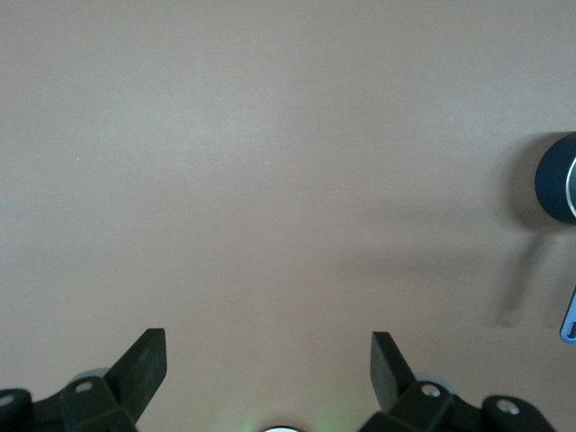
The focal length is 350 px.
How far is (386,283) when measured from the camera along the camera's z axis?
63.4cm

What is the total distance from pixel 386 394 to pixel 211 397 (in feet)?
2.160

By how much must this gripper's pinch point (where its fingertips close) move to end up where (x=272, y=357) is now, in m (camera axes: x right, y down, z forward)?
(-0.025, 0.203, 0.504)

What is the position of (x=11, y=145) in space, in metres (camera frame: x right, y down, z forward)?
(-0.511, -0.136, 0.632)

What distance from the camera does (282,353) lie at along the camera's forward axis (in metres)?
0.666

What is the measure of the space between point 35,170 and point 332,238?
560mm

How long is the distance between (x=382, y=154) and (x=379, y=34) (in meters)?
0.195

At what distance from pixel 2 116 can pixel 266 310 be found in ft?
1.955

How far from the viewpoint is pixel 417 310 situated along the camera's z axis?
639mm

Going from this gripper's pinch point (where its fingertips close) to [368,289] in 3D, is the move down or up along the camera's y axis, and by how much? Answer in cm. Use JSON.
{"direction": "down", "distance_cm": 6.5}

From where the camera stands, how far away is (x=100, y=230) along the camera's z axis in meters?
0.649

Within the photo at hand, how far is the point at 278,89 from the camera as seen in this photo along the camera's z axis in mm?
593

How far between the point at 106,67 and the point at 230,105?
8.98 inches

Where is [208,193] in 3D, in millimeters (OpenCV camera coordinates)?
(-148, -47, 627)

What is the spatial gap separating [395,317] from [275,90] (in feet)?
1.507

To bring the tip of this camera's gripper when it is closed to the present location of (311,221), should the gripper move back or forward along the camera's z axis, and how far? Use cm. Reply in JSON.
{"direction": "forward", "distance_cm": 46.0}

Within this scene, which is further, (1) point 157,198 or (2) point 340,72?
(1) point 157,198

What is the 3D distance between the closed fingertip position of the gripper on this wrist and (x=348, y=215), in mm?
474

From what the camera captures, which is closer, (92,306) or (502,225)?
(502,225)

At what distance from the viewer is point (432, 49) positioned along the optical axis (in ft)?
1.874

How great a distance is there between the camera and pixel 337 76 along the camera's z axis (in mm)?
585

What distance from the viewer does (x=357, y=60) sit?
580 millimetres

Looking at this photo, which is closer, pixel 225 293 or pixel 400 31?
pixel 400 31

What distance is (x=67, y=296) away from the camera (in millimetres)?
672

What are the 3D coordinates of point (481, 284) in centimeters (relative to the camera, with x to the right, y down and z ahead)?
(34.5, 11.7, 62.5)
